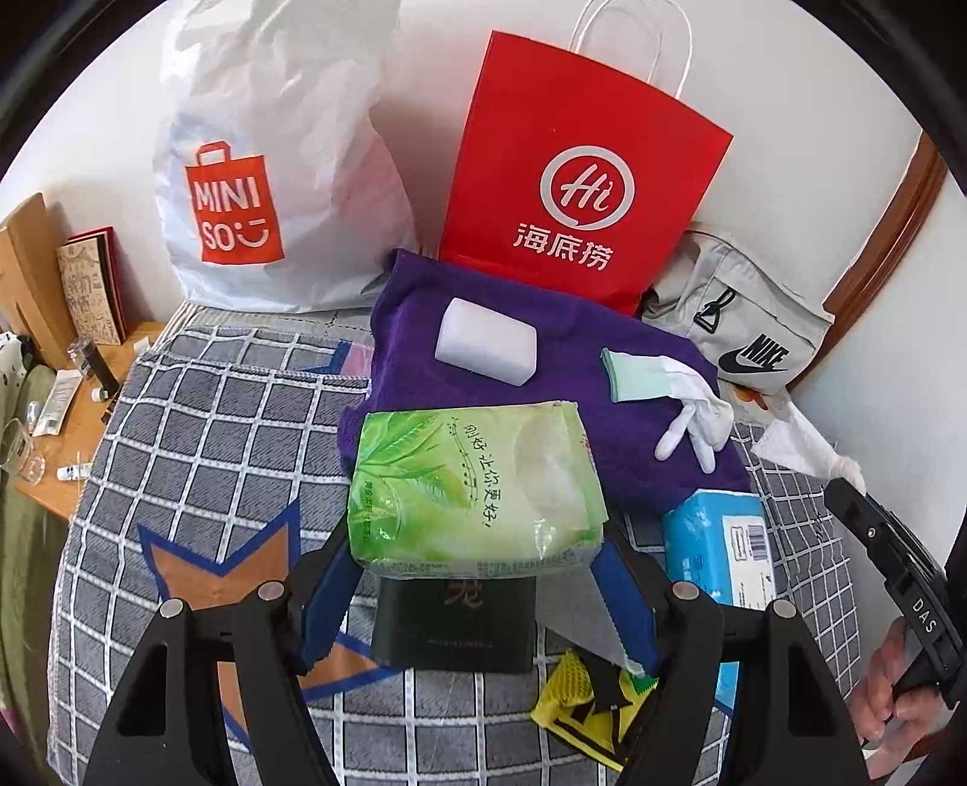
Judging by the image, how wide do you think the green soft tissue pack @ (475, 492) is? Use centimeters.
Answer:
5.4
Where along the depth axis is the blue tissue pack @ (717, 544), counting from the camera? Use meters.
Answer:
0.220
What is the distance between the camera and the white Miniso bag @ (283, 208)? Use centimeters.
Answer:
19.7
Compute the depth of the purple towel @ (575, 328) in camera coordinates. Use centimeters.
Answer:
36.8
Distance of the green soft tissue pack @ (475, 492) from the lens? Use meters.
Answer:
0.106
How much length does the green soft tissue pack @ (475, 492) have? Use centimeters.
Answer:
7.6
